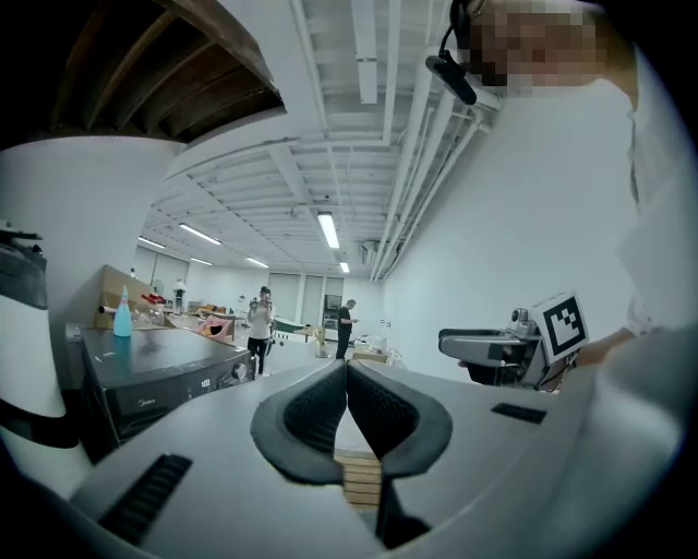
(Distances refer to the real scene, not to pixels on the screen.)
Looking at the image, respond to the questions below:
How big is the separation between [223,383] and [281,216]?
9.635ft

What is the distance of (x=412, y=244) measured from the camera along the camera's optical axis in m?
2.670

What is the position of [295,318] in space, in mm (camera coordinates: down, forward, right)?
(1260, 5168, -1663)

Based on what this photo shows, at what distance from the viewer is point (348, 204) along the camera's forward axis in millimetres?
2337

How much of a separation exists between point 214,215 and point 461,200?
402.9cm

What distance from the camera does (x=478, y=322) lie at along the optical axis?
92.5 cm

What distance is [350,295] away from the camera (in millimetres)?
5103

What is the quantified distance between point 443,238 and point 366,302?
11.719 ft

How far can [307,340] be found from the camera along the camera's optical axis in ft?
11.150

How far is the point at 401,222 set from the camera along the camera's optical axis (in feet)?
6.426

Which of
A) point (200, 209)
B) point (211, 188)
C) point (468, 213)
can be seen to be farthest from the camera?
point (200, 209)

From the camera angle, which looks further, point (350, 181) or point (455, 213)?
point (350, 181)

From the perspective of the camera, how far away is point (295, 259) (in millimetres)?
5063

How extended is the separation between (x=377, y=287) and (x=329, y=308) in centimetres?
163.1

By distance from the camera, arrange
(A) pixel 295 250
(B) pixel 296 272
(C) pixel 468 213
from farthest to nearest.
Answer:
(B) pixel 296 272 → (A) pixel 295 250 → (C) pixel 468 213

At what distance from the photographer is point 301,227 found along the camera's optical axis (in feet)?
10.566

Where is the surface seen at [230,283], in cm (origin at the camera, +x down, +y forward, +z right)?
(12.1, 482.2, -382.4)

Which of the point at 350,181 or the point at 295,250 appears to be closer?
the point at 350,181

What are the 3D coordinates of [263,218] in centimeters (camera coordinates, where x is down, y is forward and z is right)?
(-119.8, 294.1, -162.6)

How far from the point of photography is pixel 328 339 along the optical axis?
16.734ft

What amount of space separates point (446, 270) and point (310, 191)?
197.1cm

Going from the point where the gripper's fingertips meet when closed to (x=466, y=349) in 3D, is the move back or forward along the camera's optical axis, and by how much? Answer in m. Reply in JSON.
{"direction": "forward", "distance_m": 0.047}

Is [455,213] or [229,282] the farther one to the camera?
[229,282]

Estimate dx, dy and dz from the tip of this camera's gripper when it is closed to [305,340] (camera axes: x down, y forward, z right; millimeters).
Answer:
(1252, 3274, -873)

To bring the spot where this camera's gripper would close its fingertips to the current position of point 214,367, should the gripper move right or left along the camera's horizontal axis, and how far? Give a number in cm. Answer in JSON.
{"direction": "left", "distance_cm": 45.3}

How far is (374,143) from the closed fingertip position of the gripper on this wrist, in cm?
140.9

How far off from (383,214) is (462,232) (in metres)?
1.505
